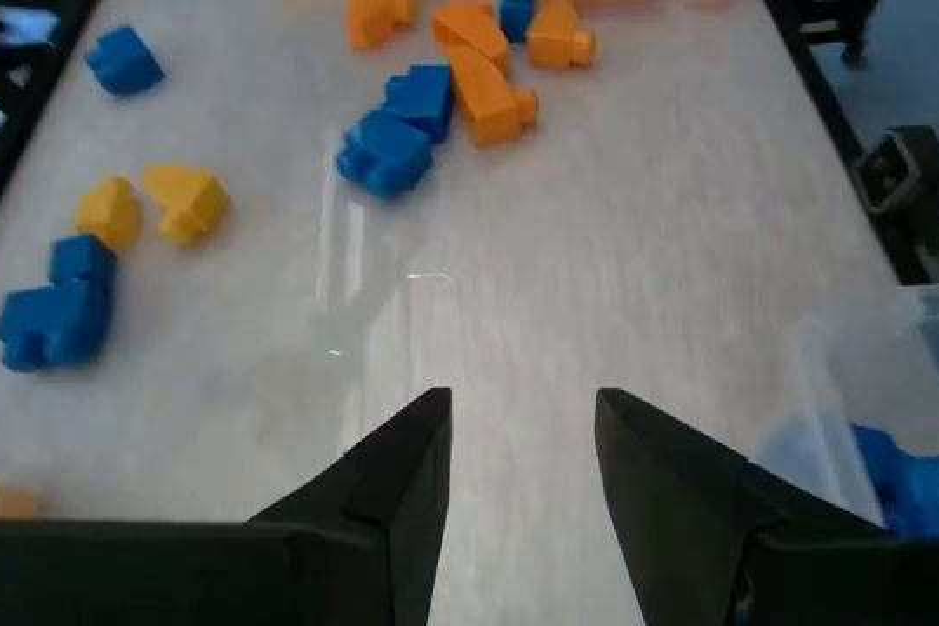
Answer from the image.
Someone faces the lens and wants the yellow block near 108,214. Starting from the blue studded plastic brick near 421,89, which way should they reach, their right or left? Right.
If this image were shown on a transparent display and viewed from its back, is the yellow block near 108,214 to the left or right of the blue studded plastic brick near 421,89? Right.
If you rotated this photo by 180 degrees, would the blue block near 124,63 be the lower of the two, compared with the yellow block near 108,214? Yes.
